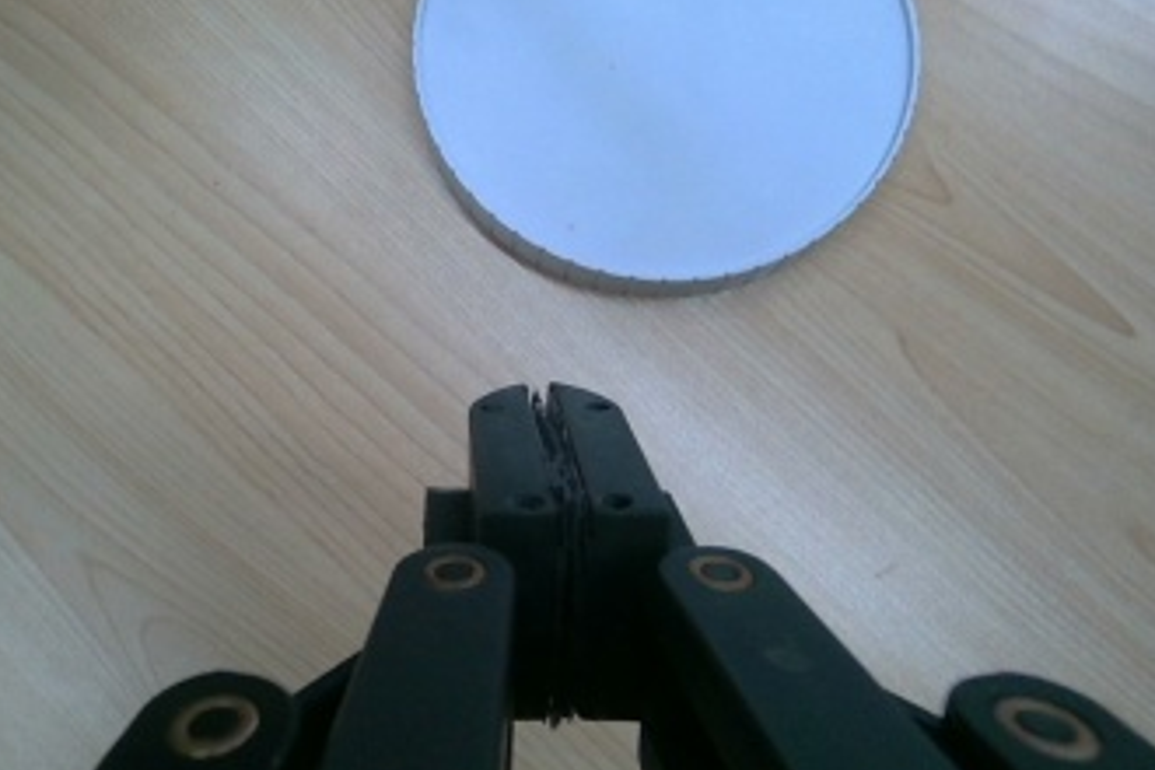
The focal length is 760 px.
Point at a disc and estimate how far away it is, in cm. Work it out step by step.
Pixel: (670, 120)
Edges: (435, 140), (901, 140)
Apparent size = 901 - 435 = 466 px
Actual size ≈ 15.3 cm
Depth = focal length × actual size / apparent size = 760 × 15.3 / 466 = 25.0 cm
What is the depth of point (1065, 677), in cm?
23.2
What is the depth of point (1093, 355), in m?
0.246
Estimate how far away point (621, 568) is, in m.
0.080
